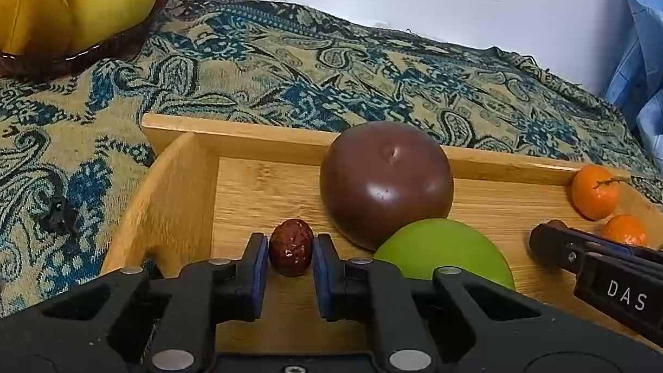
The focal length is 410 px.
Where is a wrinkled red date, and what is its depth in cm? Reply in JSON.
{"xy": [291, 247], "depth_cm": 15.6}
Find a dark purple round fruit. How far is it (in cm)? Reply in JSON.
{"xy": [384, 184], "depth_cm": 16.6}
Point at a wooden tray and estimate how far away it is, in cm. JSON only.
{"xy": [186, 184], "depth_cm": 17.7}
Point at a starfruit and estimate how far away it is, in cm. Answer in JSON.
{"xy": [25, 4], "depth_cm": 21.1}
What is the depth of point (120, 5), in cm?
26.7
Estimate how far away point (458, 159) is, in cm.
23.0
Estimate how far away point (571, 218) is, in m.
0.228
